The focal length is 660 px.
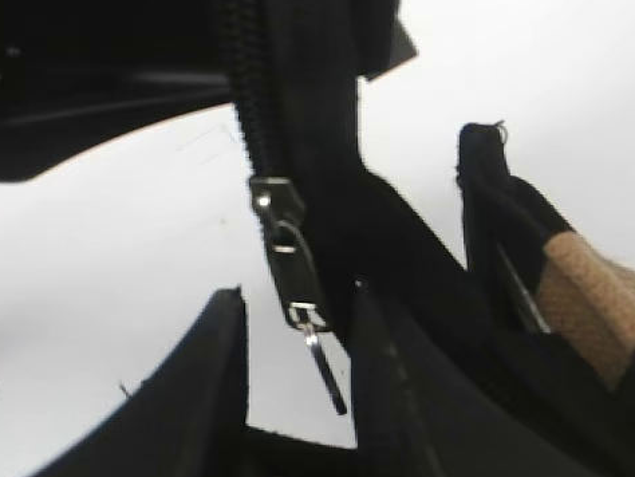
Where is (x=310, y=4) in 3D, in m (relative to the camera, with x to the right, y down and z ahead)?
(-0.001, -0.036, 0.099)

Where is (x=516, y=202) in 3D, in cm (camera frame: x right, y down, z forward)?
(4.3, -0.8, 14.4)

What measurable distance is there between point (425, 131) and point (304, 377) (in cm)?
15.8

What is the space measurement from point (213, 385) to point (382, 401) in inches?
0.96

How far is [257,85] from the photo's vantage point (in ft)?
0.341

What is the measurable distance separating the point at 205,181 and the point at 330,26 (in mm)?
328

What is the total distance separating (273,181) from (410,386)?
0.045 metres

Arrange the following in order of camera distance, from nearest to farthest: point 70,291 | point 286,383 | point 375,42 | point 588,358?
point 375,42, point 588,358, point 286,383, point 70,291

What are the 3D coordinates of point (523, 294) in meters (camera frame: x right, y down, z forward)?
(0.047, 0.013, 0.152)

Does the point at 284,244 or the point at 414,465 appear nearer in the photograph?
the point at 414,465

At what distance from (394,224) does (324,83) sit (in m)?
0.033

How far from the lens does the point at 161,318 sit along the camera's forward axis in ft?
1.230

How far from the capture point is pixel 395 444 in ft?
0.284

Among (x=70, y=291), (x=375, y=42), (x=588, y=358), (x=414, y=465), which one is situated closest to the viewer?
(x=414, y=465)

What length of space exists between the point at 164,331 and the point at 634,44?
0.311 metres

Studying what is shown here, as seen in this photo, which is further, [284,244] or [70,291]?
[70,291]

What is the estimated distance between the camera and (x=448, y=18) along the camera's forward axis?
0.429 m

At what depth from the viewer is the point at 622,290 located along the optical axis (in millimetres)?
126

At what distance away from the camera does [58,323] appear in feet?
1.293

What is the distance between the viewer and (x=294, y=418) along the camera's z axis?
32.2 centimetres

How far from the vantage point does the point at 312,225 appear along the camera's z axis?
121 millimetres

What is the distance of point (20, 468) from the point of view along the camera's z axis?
35.0 cm

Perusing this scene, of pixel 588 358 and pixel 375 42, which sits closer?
pixel 375 42
